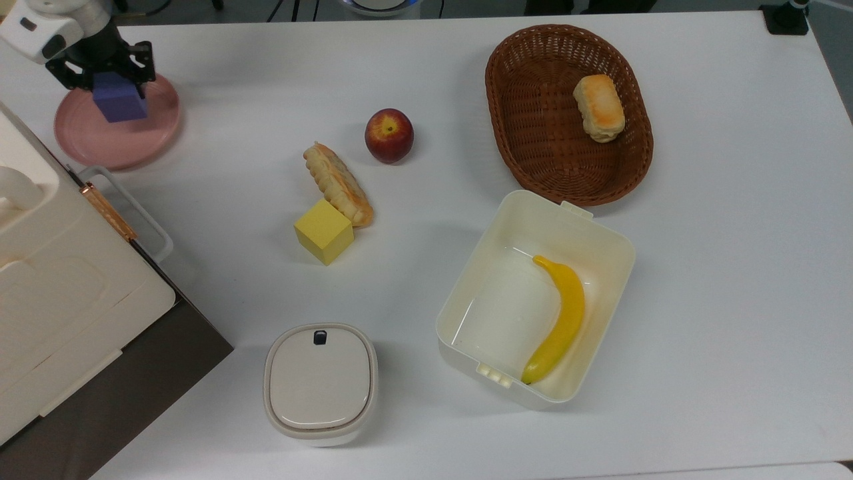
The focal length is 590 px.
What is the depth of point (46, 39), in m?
0.702
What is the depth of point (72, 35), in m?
0.722
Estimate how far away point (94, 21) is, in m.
0.731
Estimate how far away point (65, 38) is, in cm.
71.9
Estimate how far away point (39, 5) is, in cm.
68.5
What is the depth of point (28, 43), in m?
0.700
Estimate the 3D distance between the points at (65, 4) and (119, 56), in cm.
13.8
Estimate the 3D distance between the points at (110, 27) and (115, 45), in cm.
2.7
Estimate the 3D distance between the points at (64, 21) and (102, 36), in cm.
6.2
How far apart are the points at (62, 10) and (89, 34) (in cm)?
4.8
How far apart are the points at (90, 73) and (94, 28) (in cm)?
11.8
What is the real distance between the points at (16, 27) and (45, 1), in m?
0.057
